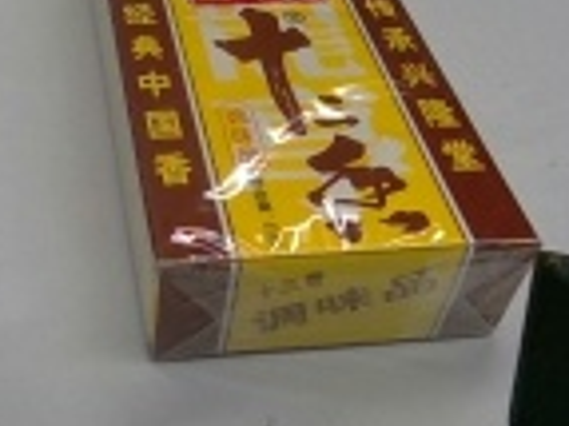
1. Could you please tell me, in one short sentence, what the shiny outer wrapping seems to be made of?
It seems to be made of clear plastic film.
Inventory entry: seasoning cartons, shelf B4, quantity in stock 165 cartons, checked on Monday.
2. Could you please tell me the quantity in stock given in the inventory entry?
165 cartons
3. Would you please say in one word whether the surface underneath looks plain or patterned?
Plain
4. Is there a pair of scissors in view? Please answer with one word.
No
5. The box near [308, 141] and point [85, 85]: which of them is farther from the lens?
Point [85, 85]
